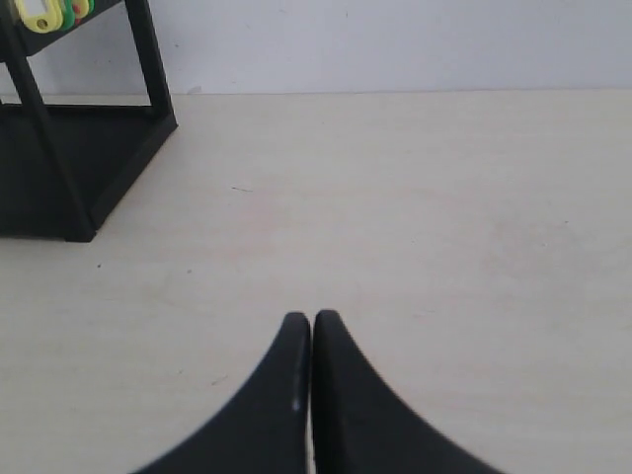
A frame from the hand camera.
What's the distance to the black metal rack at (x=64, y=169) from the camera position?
15.4 in.
